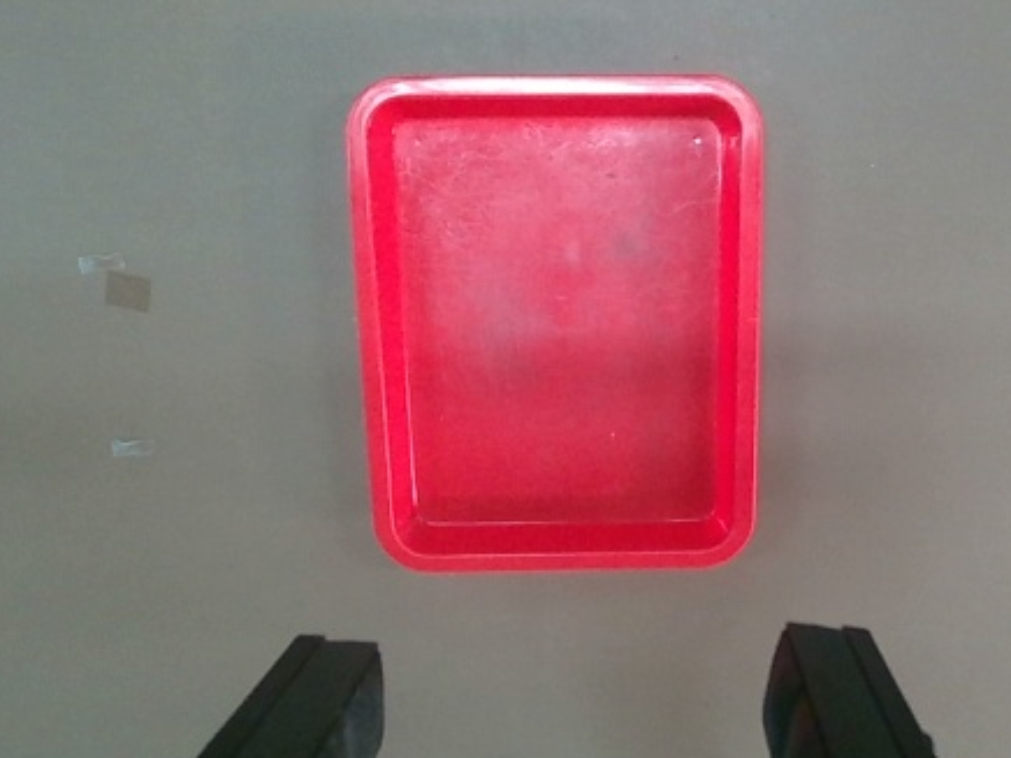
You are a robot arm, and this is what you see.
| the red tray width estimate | 26.4 cm. |
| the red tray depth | 60.1 cm. |
